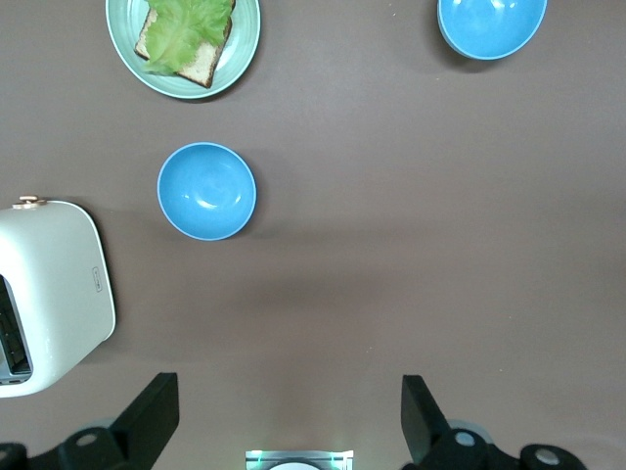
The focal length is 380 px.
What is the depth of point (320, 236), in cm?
58.6
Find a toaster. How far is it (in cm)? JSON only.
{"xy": [57, 308], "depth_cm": 46.6}
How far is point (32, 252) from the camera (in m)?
0.438
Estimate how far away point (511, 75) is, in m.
0.531
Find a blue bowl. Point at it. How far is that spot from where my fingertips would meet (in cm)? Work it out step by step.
Where the fingertips would meet: at (292, 382), depth ≈ 16.4 cm
Blue bowl: at (205, 186), depth ≈ 55.8 cm
Forward = object depth - fingertip depth = 55.8 - 16.4 = 39.4 cm
Right of the fingertips ≈ -15.2 cm
Down from the fingertips ≈ -14.0 cm
Total distance = √(forward² + right² + down²) = √(39.4² + (-15.2)² + (-14.0)²) = 44.5 cm
